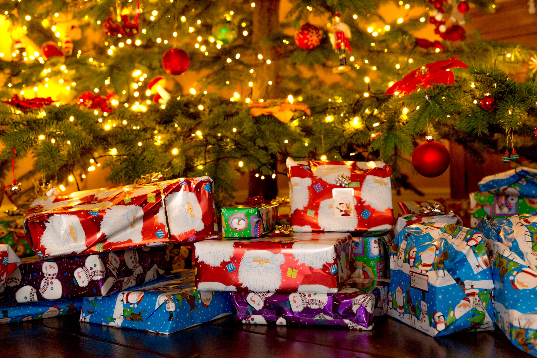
camera range to the blue snowman wrapping paper located at (158,306):
1.22 metres
nearest to cam (the purple snowman wrapping paper located at (317,306)|the nutcracker ornament located at (340,42)):
The purple snowman wrapping paper
distance the spot at (178,162) to the blue snowman wrapping paper located at (158,306):
0.38 metres
the spot at (451,304) range from camera:
1.13 metres
range to the spot at (92,278):
1.26 metres
nearer item, the spot at (178,162) vs the spot at (522,88):
The spot at (522,88)
